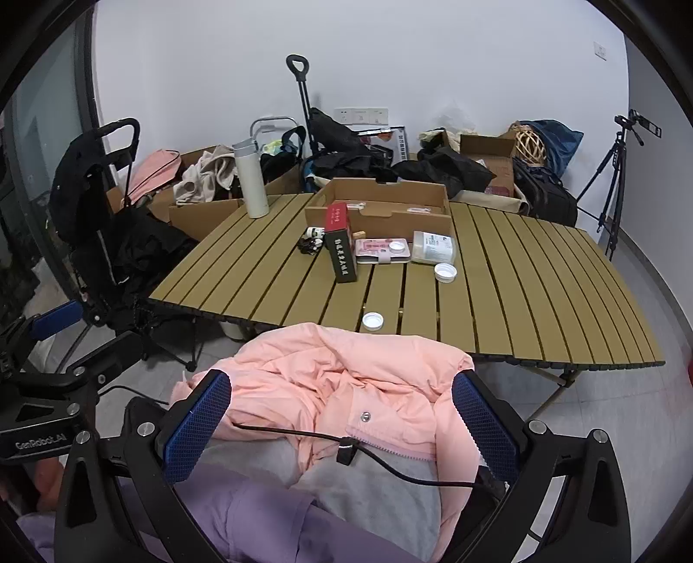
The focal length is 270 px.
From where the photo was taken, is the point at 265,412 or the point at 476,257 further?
the point at 476,257

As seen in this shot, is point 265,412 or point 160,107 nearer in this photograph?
point 265,412

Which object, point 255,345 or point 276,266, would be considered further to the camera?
point 276,266

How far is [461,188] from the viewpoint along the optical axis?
701 millimetres

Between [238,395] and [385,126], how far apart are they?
1234 mm

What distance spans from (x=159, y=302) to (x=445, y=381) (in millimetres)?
546

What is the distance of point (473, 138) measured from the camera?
26.80 inches

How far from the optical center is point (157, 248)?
75.4 cm

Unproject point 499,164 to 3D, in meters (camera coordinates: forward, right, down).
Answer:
(0.738, 0.551, -0.456)

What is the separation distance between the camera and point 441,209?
2.092 feet

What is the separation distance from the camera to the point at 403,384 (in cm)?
27.9

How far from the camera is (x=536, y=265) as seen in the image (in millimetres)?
466

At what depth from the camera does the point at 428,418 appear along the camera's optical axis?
0.251 meters

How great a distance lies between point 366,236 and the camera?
55.5 cm

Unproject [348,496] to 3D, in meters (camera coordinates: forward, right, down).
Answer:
(0.197, 0.006, 0.187)

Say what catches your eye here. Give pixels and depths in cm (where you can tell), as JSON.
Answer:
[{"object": "white bottle", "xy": [251, 179], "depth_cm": 62.9}, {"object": "open cardboard box", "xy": [381, 208]}, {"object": "pink case", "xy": [382, 251], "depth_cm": 49.3}, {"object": "slatted wooden table", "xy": [520, 277], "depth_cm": 44.4}, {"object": "pink jacket", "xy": [329, 377], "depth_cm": 30.9}]

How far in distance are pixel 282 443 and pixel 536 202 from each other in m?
0.876

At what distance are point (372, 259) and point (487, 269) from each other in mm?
230
